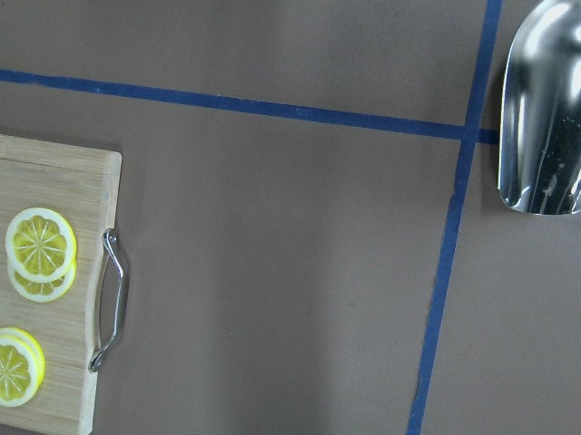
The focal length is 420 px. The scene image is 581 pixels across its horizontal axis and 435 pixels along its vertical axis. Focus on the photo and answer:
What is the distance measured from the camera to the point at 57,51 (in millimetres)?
332

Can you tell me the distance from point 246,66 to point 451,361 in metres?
0.27

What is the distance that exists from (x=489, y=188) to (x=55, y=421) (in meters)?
0.38

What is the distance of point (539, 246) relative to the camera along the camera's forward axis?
0.30 metres

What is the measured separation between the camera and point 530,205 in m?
0.28

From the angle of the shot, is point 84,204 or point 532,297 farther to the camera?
point 84,204

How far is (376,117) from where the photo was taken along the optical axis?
0.30 metres

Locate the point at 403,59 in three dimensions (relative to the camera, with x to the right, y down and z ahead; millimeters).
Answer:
(80, -112, 298)

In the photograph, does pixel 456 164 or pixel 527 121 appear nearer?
pixel 527 121

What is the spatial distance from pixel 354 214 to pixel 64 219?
220 millimetres

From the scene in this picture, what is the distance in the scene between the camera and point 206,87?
319mm

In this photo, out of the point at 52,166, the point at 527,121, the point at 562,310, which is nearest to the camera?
the point at 527,121

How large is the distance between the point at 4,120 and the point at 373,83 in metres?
0.30

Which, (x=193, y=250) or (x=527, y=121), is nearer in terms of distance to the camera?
(x=527, y=121)

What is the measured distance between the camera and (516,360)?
0.30m

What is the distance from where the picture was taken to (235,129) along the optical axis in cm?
31.8

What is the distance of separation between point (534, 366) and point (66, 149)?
383 mm

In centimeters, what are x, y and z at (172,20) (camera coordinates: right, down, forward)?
(-9.0, -14.9, 31.8)

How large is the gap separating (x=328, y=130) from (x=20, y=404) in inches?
12.79

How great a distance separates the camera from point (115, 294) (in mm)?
336

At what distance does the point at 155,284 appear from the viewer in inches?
13.21

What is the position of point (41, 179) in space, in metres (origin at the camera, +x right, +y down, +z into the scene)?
(-0.194, -0.028, 0.324)

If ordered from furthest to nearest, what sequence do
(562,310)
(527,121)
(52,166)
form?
1. (52,166)
2. (562,310)
3. (527,121)
